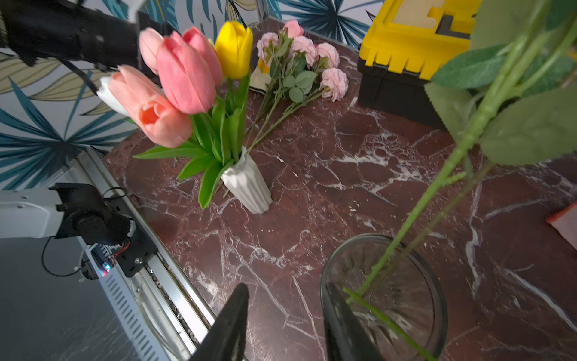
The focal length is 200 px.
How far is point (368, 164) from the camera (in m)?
0.45
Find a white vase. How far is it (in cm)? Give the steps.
Location: (243, 179)
Edge pixels: (232, 193), (261, 174)
Size in pixels = √((261 − 232)² + (193 − 174)²) = 35 px
True size ≈ 5.6 cm
Depth = focal length × true size ÷ size in pixels = 200 × 5.6 ÷ 35 = 32.0 cm
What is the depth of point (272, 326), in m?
0.35
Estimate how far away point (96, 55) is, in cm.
24.8
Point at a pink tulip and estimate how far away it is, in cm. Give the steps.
Location: (165, 124)
Edge pixels: (112, 75), (184, 141)
Size in pixels = √((184 − 112)² + (141 − 75)²) = 98 px
True size ≈ 7.8 cm
Depth = focal length × true size ÷ size in pixels = 200 × 7.8 ÷ 98 = 15.9 cm
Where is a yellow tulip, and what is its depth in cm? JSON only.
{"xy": [233, 47], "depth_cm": 18.0}
